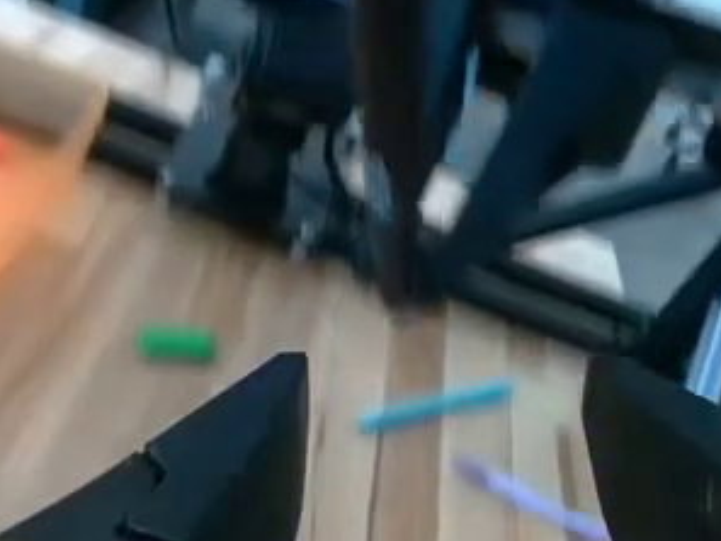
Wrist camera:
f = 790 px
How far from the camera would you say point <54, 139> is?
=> 58.2 centimeters
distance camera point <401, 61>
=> 17.2 centimeters
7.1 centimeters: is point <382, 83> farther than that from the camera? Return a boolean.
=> True
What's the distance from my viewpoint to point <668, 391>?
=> 9.3 centimeters
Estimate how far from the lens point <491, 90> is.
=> 22.4 centimeters
